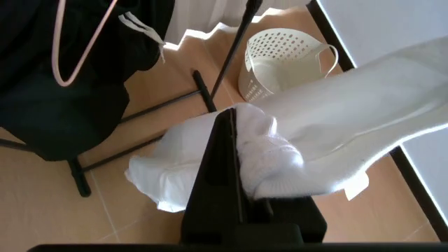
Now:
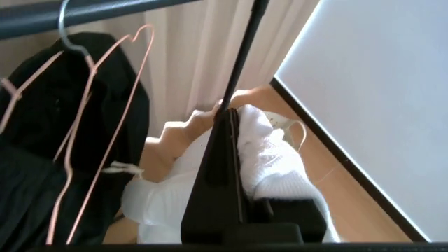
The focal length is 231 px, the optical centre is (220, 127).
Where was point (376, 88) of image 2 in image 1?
[437, 19]
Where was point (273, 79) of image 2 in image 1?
[311, 1]
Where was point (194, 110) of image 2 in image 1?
[219, 23]
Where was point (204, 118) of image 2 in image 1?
[228, 34]
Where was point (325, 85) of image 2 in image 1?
[373, 11]
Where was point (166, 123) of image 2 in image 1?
[187, 31]
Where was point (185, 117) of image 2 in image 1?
[208, 28]
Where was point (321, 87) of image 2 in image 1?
[367, 14]
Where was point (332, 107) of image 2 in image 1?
[373, 40]
